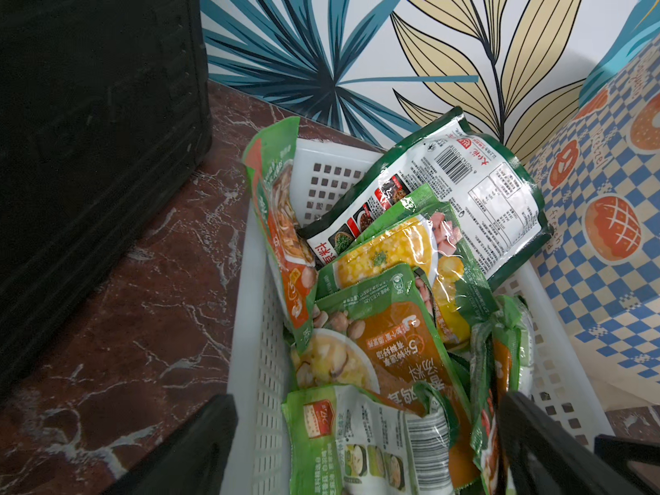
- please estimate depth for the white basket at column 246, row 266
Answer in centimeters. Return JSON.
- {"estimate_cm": 17.6}
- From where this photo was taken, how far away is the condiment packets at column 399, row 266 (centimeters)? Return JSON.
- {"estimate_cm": 24.0}
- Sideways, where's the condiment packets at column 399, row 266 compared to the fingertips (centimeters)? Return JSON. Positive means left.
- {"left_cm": -2.8}
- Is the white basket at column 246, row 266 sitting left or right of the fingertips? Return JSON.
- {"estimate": "left"}
